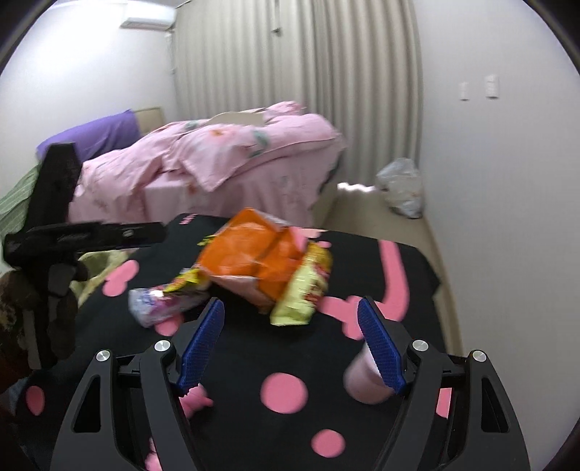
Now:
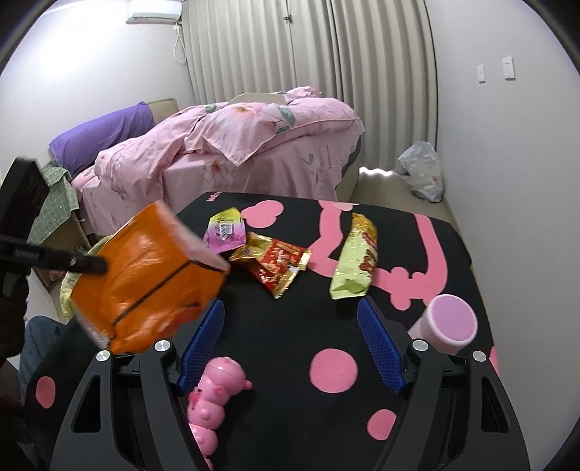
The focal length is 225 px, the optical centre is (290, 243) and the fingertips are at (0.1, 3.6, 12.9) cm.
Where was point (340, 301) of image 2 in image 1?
[284, 328]
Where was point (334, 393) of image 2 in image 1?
[284, 413]
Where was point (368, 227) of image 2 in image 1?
[322, 257]
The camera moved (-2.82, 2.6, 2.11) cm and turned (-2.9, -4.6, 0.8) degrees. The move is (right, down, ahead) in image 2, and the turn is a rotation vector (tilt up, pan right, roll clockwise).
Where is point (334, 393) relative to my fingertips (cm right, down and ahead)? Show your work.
In image 1: (284, 413)
Lens distortion: too large to triangulate
Depth ≈ 15.4 cm
Right of the camera ≈ 3.7 cm
Down from the camera ≈ 12.5 cm
Offset = (right, down, depth) - fingertips = (3.7, 12.5, 15.4) - (0.1, 3.6, 12.9) = (3.6, 8.9, 2.5) cm
If I closed now, would that point be between the fingertips? no
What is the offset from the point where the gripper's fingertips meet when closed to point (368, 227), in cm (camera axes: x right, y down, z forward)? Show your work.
In image 1: (322, 257)
Lens distortion: too large to triangulate
Depth ≈ 29.1 cm
Right of the camera ≈ 10.5 cm
Down from the camera ≈ -2.2 cm
Offset = (right, down, depth) - fingertips = (10.5, -2.2, 29.1) - (0.1, 3.6, 12.9) = (10.4, -5.8, 16.2) cm
If I closed now, would that point be between the fingertips? no
